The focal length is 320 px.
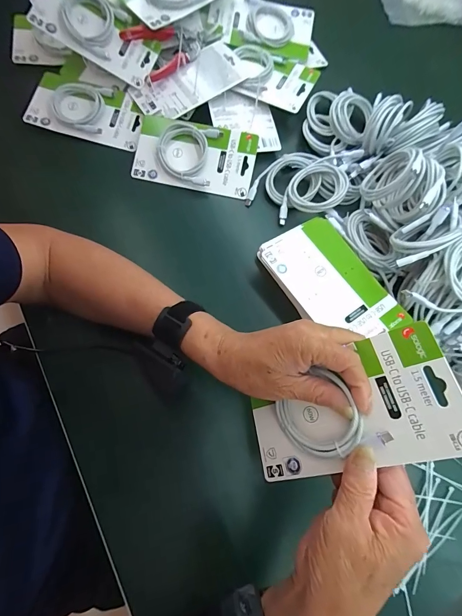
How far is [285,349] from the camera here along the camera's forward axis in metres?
0.27

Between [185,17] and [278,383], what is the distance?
1.948 ft

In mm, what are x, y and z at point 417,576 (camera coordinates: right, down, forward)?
(197, 284, 348)

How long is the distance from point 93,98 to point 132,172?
0.490ft

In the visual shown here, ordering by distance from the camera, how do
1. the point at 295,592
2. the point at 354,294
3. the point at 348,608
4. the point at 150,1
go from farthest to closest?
the point at 150,1, the point at 354,294, the point at 295,592, the point at 348,608

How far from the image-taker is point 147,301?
32.7 cm

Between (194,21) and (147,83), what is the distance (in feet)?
0.46

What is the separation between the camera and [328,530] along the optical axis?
23.7 cm

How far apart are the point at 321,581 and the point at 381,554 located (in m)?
0.05

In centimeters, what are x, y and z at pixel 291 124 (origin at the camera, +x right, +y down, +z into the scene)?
(9.8, -30.2, 53.2)

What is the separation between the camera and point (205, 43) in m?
0.53

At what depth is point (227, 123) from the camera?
50.1cm

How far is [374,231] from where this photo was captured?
46.9cm

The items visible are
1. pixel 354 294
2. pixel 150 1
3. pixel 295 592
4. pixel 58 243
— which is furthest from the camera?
pixel 150 1

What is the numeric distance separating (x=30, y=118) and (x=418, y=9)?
725 mm

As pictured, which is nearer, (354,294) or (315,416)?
(315,416)

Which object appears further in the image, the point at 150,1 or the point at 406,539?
the point at 150,1

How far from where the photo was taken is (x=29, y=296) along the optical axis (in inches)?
14.20

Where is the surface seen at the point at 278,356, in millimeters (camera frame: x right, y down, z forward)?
(40, 41, 275)

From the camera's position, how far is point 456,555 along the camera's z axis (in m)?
0.36

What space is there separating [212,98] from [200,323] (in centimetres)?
39.2

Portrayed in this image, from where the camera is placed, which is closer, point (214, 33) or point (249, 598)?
point (249, 598)

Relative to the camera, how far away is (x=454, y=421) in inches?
9.52
